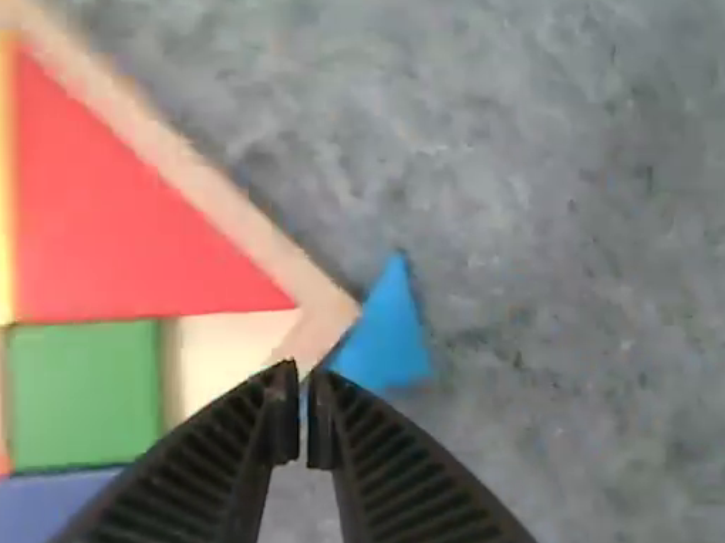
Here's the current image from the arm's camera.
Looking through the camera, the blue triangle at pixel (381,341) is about 17.3 centimeters away.
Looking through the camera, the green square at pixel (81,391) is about 15.5 centimeters away.
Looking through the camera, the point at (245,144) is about 17.1 centimeters away.
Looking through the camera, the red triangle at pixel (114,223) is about 15.6 centimeters away.
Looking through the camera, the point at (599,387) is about 19.4 centimeters away.
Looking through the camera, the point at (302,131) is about 17.3 centimeters away.
